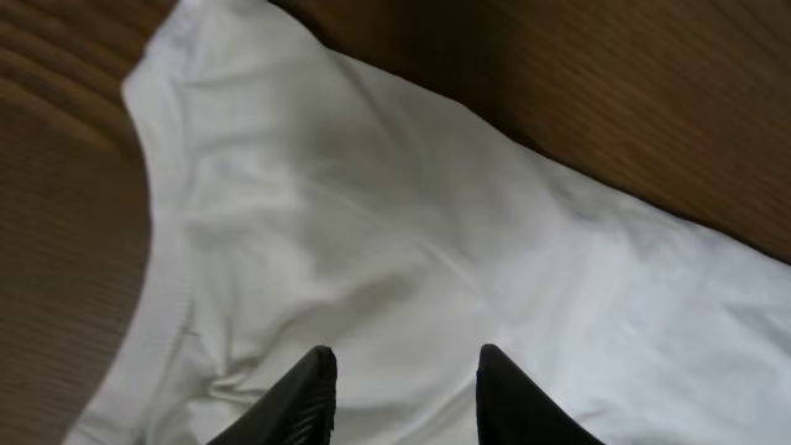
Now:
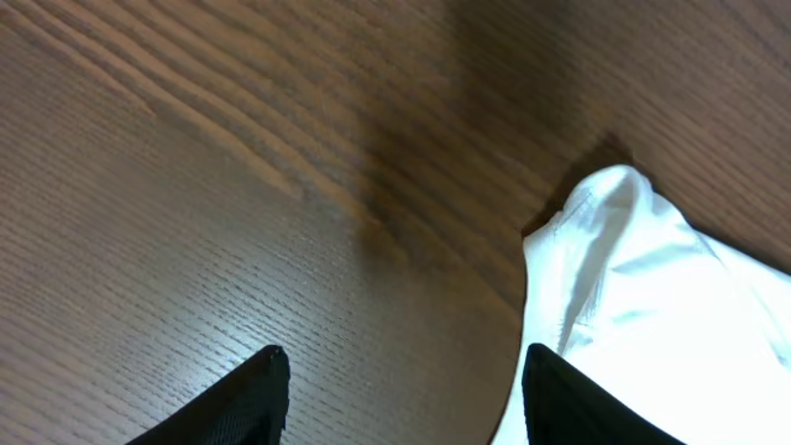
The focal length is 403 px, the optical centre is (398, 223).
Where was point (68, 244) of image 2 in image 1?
out of view
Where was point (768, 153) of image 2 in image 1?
[619, 54]
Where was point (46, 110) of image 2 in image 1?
out of view
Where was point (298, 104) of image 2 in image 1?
[98, 45]
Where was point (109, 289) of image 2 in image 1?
out of view
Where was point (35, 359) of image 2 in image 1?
out of view
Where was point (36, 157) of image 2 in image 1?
out of view
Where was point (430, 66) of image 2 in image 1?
out of view
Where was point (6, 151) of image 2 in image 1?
out of view
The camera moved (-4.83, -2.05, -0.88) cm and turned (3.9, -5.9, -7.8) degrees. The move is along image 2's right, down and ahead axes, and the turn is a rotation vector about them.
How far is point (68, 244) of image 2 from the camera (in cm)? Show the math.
In image 1: out of view, so can't triangulate
Estimated depth ≈ 18.0 cm
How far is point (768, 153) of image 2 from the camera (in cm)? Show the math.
In image 1: (619, 54)
Lens distortion: small
With the camera's turn undone = (619, 54) rotated by (-3.9, 5.9, 7.8) degrees = (691, 111)
Parallax in x = 691 − 768 = -77 px
Pixels from centre = 691 − 398 = 293 px
Depth = (focal length × move right − pixels from centre × move ahead) ÷ parallax = (403 × (-4.83) − 293 × (-0.88)) ÷ (-77) = (-1946.49 − (-257.84)) ÷ (-77) = -1688.65 ÷ (-77) = 21.9 cm
